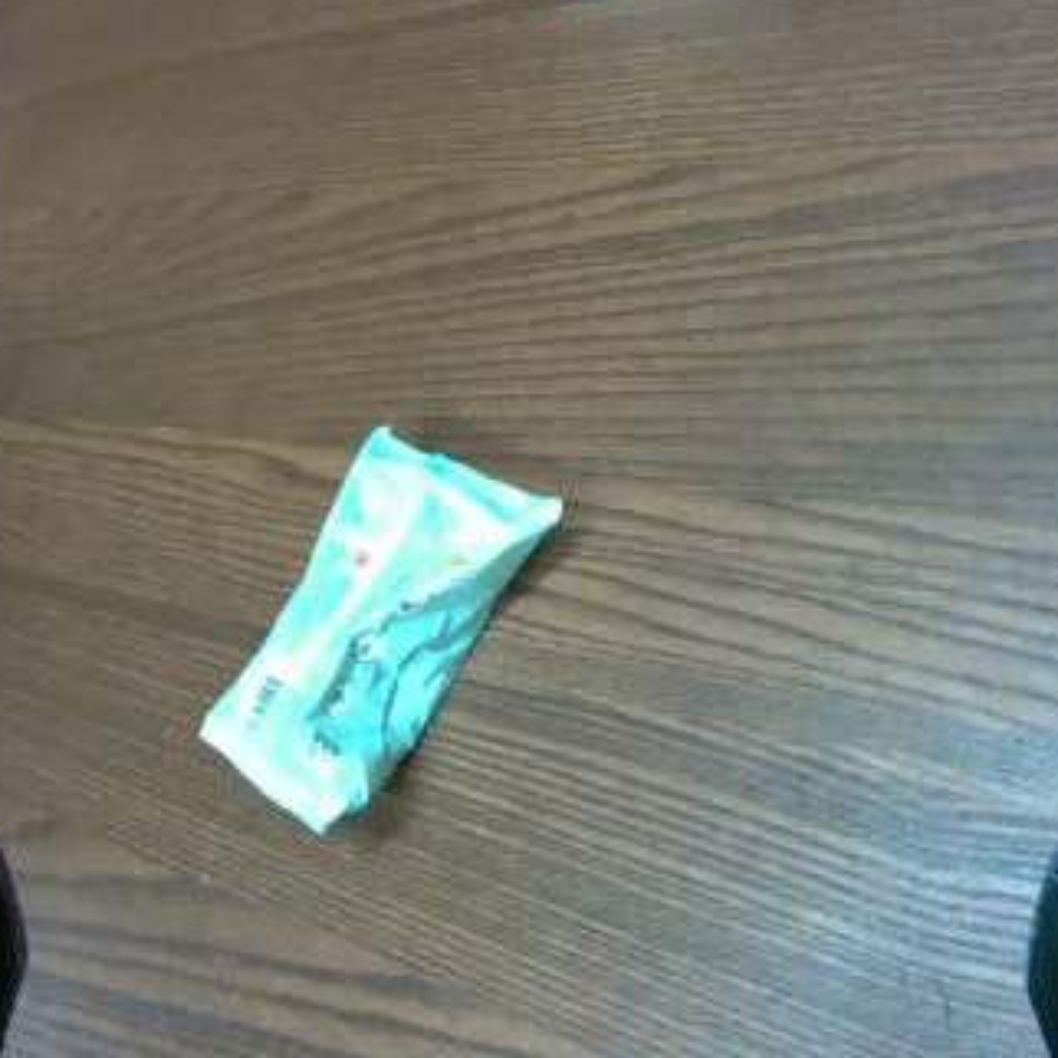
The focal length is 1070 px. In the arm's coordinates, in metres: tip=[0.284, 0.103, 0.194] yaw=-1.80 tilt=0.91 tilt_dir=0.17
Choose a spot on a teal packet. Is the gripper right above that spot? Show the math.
Teal packet: at (432, 533)
Going straight down, the gripper lands at: (885, 936)
Gap right in the picture ≈ -0.119 m
Gap up in the picture ≈ 0.117 m
Picture right, in the arm's axes = (cos(yaw), sin(yaw)) = (cos(-1.80), sin(-1.80)) = (-0.227, -0.974)
Picture up, in the arm's axes = (-sin(yaw), cos(yaw)) = (0.974, -0.227)
Move = gap right · picture right + gap up · picture up = -0.119 · (-0.227, -0.974) + 0.117 · (0.974, -0.227) = (0.141, 0.089) m
New position = tip + move = (0.284, 0.103) + (0.141, 0.089) = (0.425, 0.192) m
Distance to move = √(0.141² + 0.089²) = 0.167 m
Lined up (within 0.02 m)? 0.167 ≥ 0.02, so no
